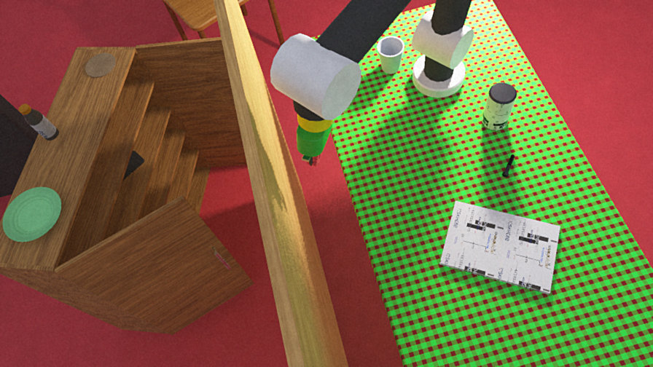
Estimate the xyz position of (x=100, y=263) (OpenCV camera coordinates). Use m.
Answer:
(-0.645, 0.227, 1.451)

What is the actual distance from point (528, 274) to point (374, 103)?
1.975 ft

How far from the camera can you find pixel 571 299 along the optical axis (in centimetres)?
111.0

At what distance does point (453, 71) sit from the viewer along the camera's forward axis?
1.378m

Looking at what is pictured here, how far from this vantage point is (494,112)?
49.80 inches

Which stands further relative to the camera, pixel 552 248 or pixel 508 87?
pixel 508 87

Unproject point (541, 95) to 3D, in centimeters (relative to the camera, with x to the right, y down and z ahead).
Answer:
(57.6, -23.8, 136.6)

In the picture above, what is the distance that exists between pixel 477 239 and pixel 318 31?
191.8 cm

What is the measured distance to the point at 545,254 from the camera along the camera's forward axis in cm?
115.3

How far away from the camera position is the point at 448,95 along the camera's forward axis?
1.391 metres

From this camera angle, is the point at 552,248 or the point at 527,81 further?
the point at 527,81

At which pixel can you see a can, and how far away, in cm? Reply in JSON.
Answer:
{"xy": [498, 105], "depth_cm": 123.7}

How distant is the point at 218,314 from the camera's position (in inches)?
83.29

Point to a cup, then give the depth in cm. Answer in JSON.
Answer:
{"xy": [390, 49], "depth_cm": 144.8}

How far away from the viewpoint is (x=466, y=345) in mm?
1092

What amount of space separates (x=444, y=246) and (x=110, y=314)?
1293mm

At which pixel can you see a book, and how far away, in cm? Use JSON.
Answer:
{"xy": [501, 247], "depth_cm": 117.2}

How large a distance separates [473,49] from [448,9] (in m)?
0.302

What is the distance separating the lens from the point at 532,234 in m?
1.178

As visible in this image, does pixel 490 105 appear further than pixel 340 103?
Yes
